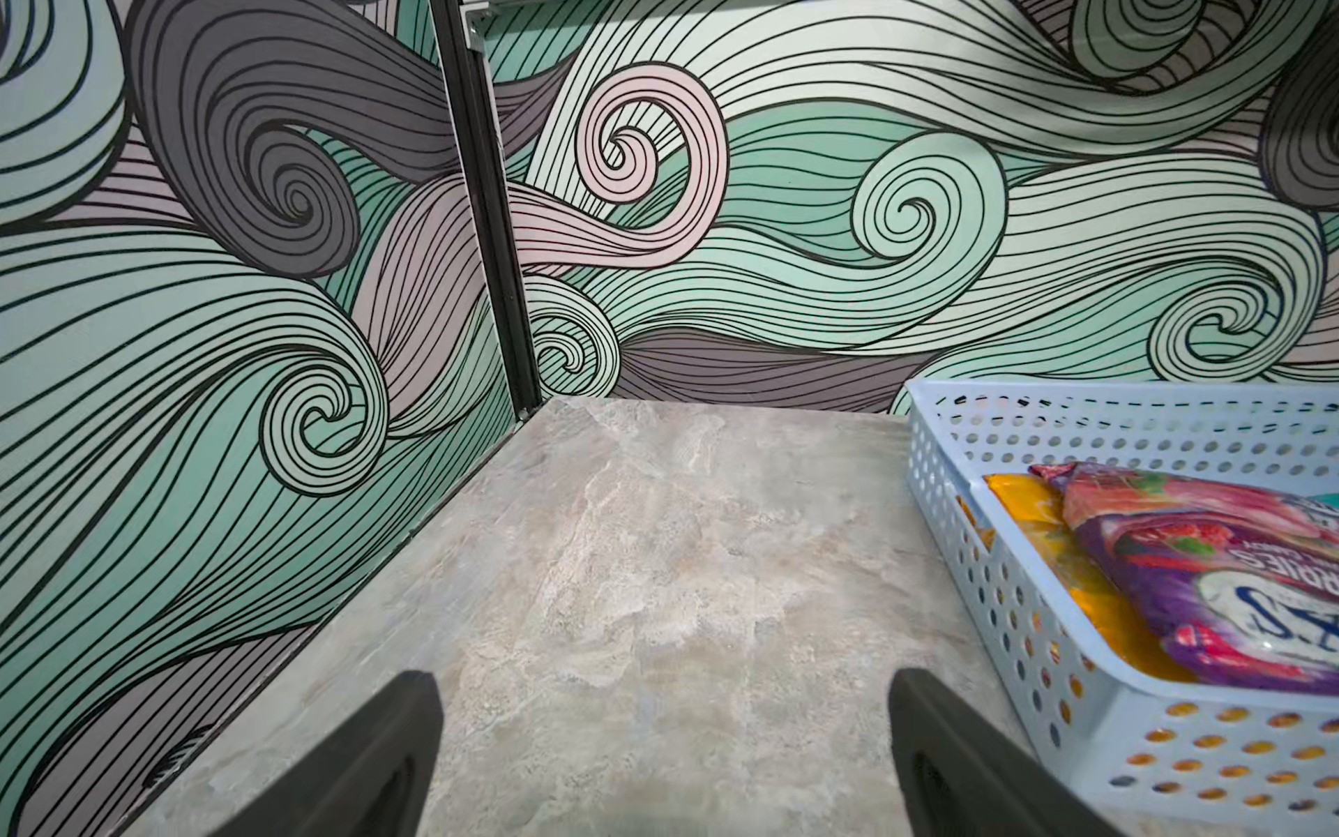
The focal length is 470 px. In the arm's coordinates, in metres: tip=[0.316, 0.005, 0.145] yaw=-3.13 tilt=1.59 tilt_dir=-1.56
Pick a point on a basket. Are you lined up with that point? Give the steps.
Basket: at (1015, 579)
Going straight down, the gripper lands: below the image
Offset right in the image ≈ 0.168 m
Offset up in the image ≈ 0.110 m
Image right, in the arm's axes = (cos(yaw), sin(yaw)) = (cos(-3.13), sin(-3.13)) = (-1.000, -0.012)
Image up, in the arm's axes = (-sin(yaw), cos(yaw)) = (0.012, -1.000)
Move = offset right · image right + offset up · image up = 0.168 · (-1.000, -0.012) + 0.110 · (0.012, -1.000) = (-0.167, -0.112) m
Goal = tip + move = (0.316, 0.005) + (-0.167, -0.112) = (0.149, -0.107) m
Length of the move = √((-0.167)² + (-0.112)²) = 0.201 m
Lined up (within 0.02 m)? 0.201 ≥ 0.02, so no
